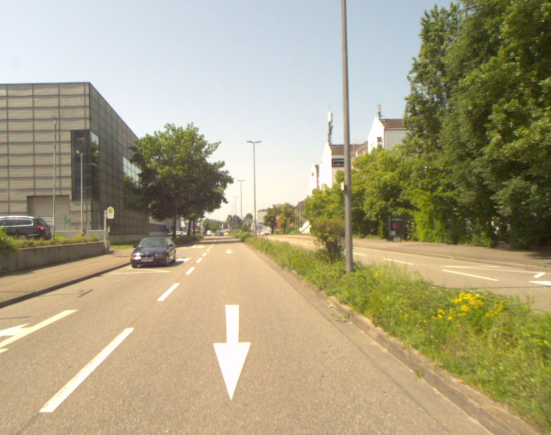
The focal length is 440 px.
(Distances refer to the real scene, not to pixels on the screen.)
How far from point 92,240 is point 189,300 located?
19.1 m

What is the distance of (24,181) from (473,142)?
3698cm

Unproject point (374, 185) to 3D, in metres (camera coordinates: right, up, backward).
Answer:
(9.57, 3.13, -46.10)

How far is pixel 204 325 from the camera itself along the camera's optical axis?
7522 mm

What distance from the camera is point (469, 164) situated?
24940 mm

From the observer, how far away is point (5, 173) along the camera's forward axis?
39.0 m

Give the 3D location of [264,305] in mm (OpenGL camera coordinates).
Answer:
(-317, -1910, -9485)

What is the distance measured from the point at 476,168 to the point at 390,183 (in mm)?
17903

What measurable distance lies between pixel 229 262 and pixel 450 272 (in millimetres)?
9755

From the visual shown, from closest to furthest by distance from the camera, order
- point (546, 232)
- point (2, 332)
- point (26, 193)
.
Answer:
point (2, 332)
point (546, 232)
point (26, 193)

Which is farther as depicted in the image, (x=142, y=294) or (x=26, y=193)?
(x=26, y=193)

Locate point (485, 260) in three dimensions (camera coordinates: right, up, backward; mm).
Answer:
(9352, -1989, -21233)

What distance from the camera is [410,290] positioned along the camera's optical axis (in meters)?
8.14

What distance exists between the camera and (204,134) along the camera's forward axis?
5034cm

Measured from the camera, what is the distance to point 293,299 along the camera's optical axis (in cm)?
1013

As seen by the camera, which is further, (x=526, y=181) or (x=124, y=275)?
(x=526, y=181)

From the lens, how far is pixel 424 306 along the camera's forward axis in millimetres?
6982

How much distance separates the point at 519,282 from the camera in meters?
13.9

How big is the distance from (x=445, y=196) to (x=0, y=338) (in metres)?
29.0

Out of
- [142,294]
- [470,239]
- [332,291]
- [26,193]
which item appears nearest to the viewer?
[332,291]

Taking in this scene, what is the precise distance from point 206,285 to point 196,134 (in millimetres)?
38262

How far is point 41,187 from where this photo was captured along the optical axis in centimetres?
3944

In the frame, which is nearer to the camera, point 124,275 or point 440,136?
point 124,275
